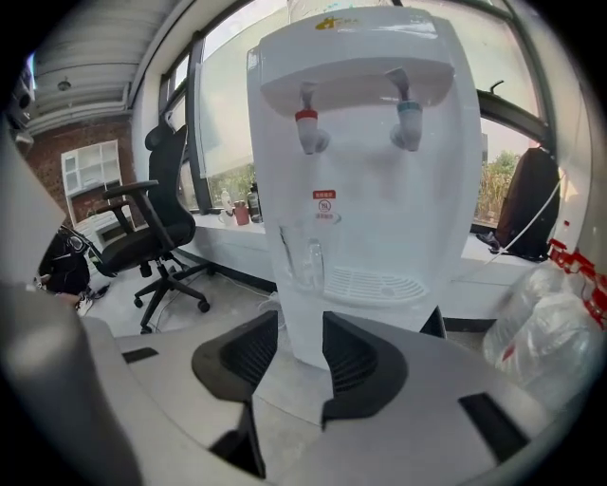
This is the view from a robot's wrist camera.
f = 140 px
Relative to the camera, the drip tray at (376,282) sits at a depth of 212 millimetres.
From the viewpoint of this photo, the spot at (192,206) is 1463 millimetres away.
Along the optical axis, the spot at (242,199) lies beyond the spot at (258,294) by 302 millimetres.
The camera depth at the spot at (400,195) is 160 millimetres.
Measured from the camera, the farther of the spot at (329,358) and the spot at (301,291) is the spot at (301,291).
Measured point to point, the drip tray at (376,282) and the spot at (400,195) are 136 millimetres apart.
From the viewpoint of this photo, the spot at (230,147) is 930 millimetres away.
